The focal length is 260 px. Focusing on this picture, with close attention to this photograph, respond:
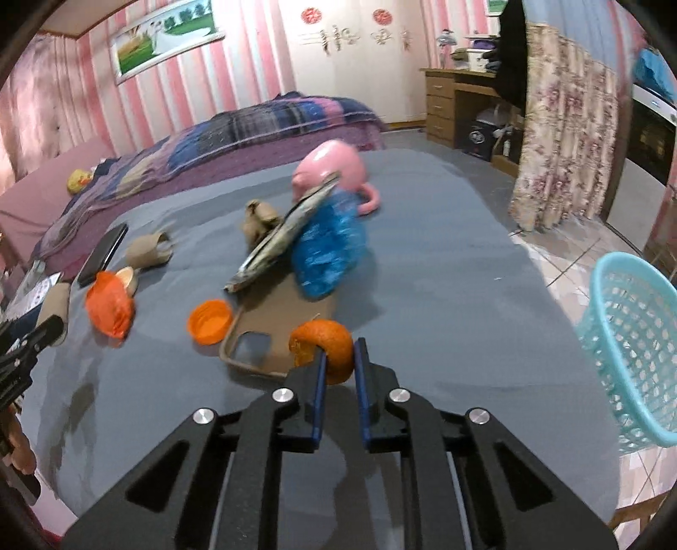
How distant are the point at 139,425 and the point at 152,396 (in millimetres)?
29

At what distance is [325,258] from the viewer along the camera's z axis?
7.50 inches

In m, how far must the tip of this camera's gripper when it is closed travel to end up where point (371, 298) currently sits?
0.079

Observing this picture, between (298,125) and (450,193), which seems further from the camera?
(298,125)

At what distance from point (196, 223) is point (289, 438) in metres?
0.360

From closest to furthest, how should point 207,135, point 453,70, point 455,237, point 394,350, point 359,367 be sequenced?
point 359,367 → point 394,350 → point 455,237 → point 207,135 → point 453,70

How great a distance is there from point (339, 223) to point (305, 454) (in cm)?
16.8

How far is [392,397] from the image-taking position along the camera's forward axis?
7.4 cm

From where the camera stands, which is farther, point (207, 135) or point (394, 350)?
point (207, 135)

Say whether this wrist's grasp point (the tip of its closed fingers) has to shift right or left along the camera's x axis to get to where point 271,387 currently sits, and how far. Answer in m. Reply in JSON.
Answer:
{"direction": "left", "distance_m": 0.046}

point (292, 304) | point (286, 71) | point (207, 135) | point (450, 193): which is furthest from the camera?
point (286, 71)

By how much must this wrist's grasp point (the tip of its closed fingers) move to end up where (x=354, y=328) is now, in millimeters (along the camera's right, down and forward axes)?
(10, 0, 55)

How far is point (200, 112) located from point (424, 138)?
2.431m

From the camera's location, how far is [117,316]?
0.199 m

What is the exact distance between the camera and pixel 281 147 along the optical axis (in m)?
1.042

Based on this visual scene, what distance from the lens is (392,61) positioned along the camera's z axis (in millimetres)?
2006

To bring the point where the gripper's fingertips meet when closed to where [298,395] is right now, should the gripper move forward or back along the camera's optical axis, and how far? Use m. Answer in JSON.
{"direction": "back", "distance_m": 0.050}

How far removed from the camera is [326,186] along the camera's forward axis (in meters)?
0.189

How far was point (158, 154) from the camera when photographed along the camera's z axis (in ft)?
3.585

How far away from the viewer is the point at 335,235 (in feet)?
0.665

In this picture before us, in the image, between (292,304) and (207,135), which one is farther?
(207,135)

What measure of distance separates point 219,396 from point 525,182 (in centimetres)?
117.8

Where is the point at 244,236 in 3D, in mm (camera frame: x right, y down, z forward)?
(-113, -48, 293)

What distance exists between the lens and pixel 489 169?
1.565 m

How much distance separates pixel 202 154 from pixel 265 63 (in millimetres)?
2187

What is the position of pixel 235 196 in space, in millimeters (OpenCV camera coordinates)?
(-155, -120, 352)

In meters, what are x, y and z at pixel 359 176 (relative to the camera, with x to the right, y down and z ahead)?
(0.023, -0.118, 0.288)
